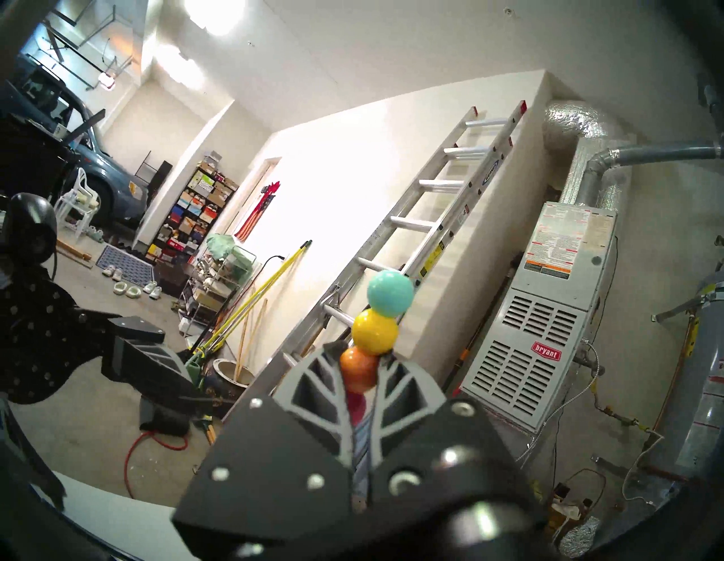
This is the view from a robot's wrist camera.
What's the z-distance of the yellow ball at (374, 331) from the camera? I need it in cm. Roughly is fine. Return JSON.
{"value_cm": 10}
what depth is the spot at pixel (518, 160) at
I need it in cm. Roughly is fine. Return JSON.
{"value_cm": 159}
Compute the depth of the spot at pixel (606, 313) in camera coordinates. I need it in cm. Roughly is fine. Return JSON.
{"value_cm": 148}
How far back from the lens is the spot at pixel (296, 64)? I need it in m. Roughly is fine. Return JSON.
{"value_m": 2.97}
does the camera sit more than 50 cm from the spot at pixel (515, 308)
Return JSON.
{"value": true}
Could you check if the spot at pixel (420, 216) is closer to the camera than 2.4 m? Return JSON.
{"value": true}
